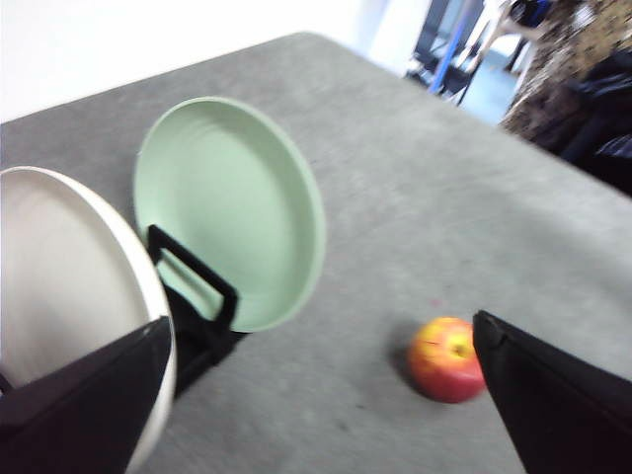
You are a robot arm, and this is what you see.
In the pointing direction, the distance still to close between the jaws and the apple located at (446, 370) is 218 millimetres.
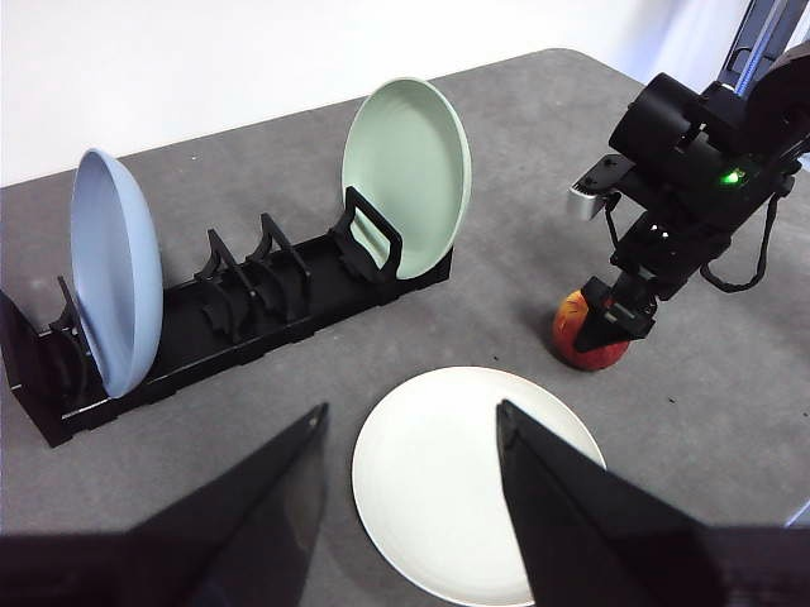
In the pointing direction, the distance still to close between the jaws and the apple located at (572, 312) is 394 millimetres.
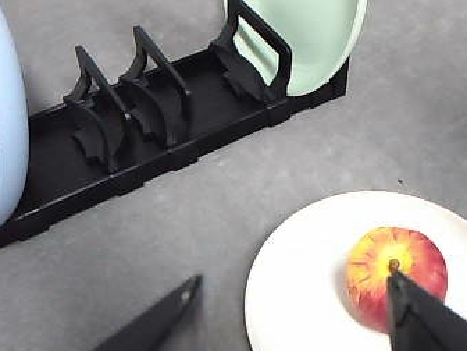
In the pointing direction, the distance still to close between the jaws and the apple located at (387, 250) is 290 millimetres.
